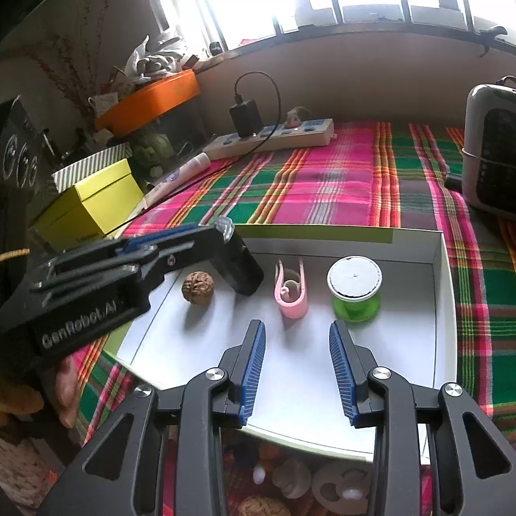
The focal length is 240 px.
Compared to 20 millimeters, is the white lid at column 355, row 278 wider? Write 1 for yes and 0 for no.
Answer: 1
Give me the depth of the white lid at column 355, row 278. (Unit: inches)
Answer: It's about 5.8 inches away.
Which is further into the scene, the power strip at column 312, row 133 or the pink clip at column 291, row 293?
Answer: Farther: the power strip
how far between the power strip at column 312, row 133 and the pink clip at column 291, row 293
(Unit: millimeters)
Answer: About 291 millimeters apart.
